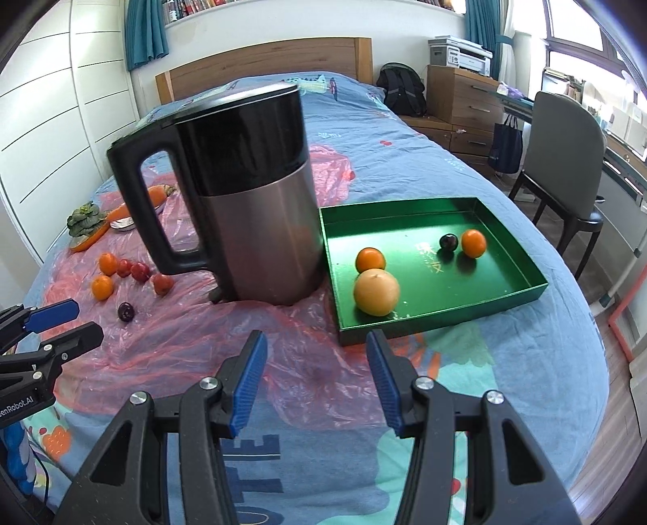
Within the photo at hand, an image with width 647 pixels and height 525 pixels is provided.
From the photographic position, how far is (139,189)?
15.7cm

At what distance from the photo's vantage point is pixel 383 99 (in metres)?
1.311

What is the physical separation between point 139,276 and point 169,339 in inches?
5.83

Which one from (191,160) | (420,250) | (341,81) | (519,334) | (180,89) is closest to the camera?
(191,160)

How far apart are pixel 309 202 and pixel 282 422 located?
0.702 feet

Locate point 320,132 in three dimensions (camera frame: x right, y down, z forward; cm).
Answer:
(1.4, -49.9, 79.7)

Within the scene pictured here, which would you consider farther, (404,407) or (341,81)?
(341,81)

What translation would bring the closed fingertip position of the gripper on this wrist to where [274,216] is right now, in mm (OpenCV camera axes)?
(-39, -85, 89)

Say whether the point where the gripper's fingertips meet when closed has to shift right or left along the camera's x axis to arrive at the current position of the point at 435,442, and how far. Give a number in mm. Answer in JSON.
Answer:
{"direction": "right", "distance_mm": 30}

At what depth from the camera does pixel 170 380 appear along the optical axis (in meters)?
0.224

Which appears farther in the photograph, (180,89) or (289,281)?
(180,89)

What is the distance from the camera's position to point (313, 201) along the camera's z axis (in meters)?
0.253

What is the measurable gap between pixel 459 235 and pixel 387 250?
0.135m

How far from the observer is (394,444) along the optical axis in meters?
0.169

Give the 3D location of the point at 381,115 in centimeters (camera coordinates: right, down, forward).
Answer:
(32.0, -76.0, 101.6)

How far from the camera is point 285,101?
0.163 meters

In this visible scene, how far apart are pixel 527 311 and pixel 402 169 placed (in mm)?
419

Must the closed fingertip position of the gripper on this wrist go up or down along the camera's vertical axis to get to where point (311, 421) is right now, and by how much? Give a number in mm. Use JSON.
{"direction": "down", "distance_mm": 97}

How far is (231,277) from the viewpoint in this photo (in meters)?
0.271

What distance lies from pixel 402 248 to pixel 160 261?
1.008ft

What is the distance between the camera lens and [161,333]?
0.863 ft

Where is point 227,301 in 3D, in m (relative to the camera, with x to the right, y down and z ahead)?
(-0.110, 0.039, 0.296)

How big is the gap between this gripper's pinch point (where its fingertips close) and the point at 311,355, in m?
0.115

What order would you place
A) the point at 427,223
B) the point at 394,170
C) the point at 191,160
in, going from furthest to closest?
1. the point at 394,170
2. the point at 427,223
3. the point at 191,160

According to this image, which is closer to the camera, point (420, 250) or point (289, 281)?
point (289, 281)

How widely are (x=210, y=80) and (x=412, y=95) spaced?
1.385m

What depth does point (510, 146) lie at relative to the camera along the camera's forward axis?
1.082 m
